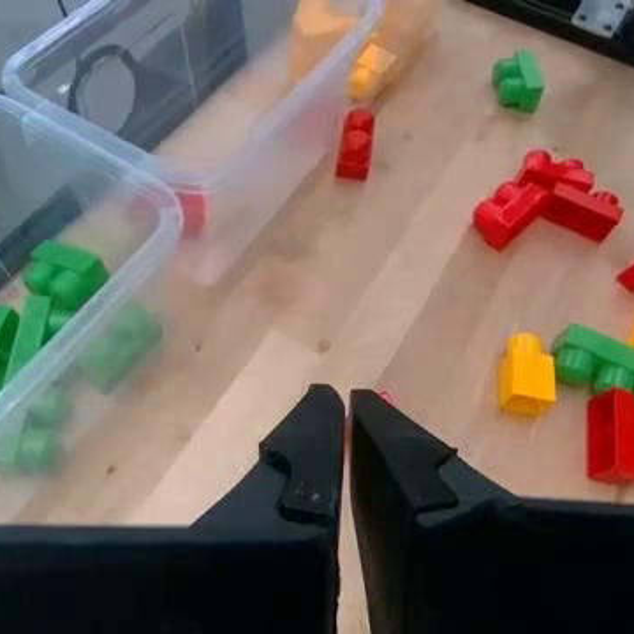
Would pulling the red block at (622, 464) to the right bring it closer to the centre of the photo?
no
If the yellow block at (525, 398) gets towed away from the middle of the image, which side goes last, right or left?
left
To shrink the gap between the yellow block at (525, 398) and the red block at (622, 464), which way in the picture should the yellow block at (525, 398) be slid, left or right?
right
